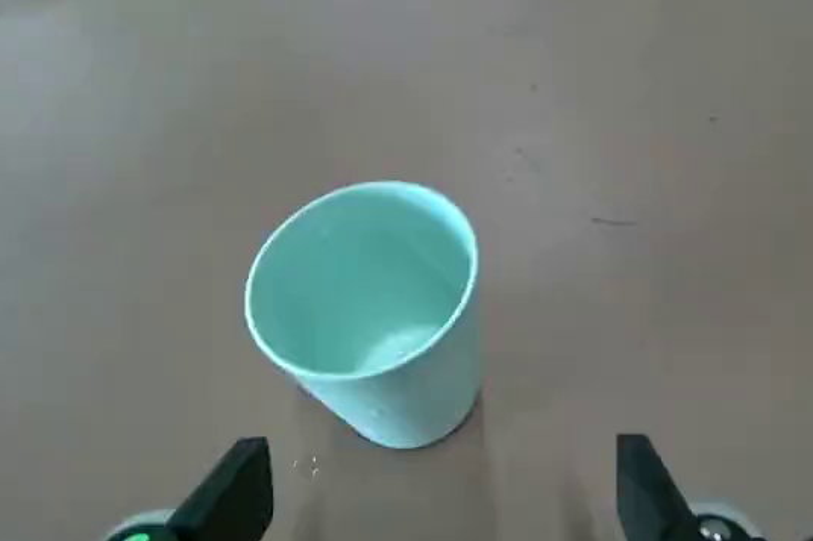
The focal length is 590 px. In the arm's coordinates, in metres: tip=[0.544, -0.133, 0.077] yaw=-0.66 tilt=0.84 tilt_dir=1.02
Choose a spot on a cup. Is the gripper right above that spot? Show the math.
Cup: at (360, 305)
Going straight down, the gripper lands at: (482, 518)
Gap right in the picture ≈ -0.049 m
Gap up in the picture ≈ 0.079 m
Picture right, in the arm's axes = (cos(yaw), sin(yaw)) = (cos(-0.66), sin(-0.66)) = (0.790, -0.613)
Picture up, in the arm's axes = (-sin(yaw), cos(yaw)) = (0.613, 0.790)
Move = gap right × picture right + gap up × picture up = -0.049 × (0.790, -0.613) + 0.079 × (0.613, 0.790) = (0.010, 0.092) m
Goal = tip + move = (0.544, -0.133) + (0.010, 0.092) = (0.554, -0.041) m
Distance to move = √(0.010² + 0.092²) = 0.093 m
Lined up (within 0.02 m)? 0.093 ≥ 0.02, so no
